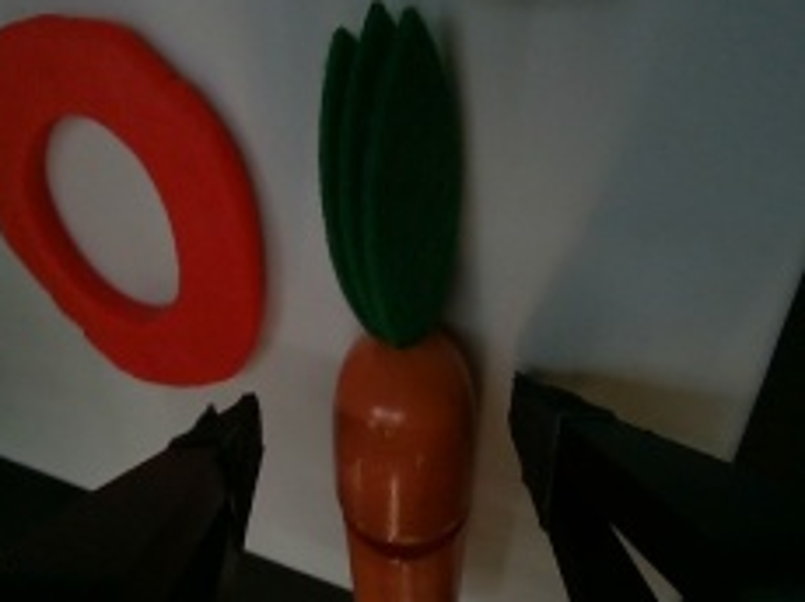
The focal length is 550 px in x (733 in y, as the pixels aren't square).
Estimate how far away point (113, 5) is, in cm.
15.0
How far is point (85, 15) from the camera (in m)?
0.155
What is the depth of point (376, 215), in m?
0.117
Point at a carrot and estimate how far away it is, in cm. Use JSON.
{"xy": [404, 481], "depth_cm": 13.7}
